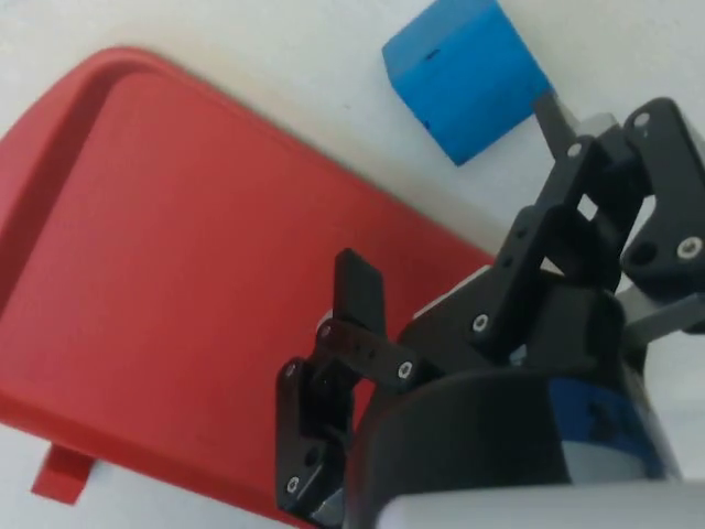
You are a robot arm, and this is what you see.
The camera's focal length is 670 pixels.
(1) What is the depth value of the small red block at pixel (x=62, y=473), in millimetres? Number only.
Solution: 423
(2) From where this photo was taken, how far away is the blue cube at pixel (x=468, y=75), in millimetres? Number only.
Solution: 263
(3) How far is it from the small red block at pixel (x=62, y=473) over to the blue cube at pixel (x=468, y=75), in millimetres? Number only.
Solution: 343
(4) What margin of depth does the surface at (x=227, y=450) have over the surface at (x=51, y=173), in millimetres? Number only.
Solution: 139
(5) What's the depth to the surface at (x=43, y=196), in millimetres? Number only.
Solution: 327
